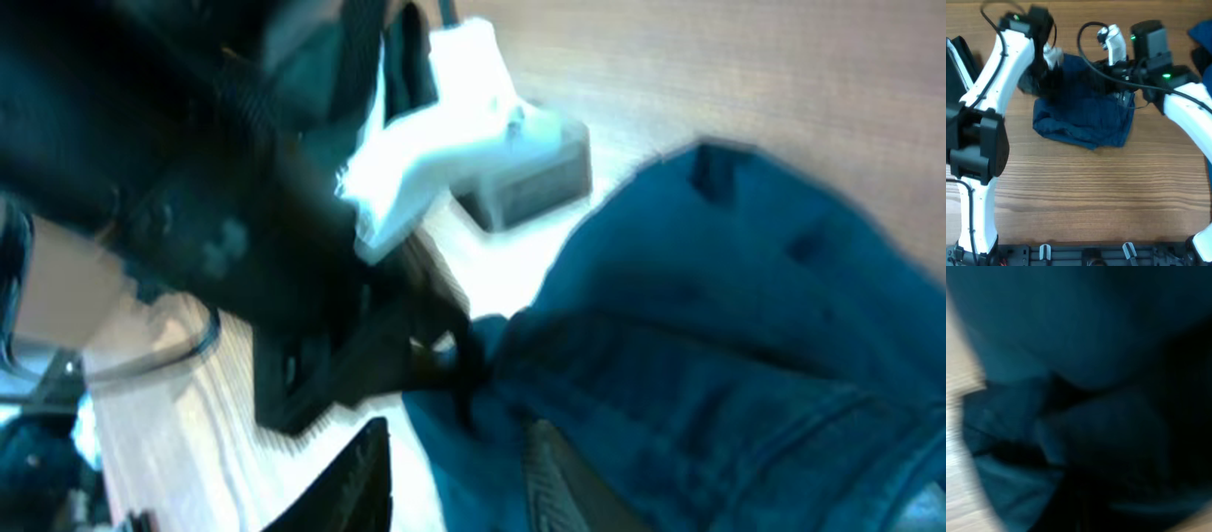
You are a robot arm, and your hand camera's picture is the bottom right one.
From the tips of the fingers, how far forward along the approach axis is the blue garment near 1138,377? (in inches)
3.7 in
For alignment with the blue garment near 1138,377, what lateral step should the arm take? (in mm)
Right by 43 mm
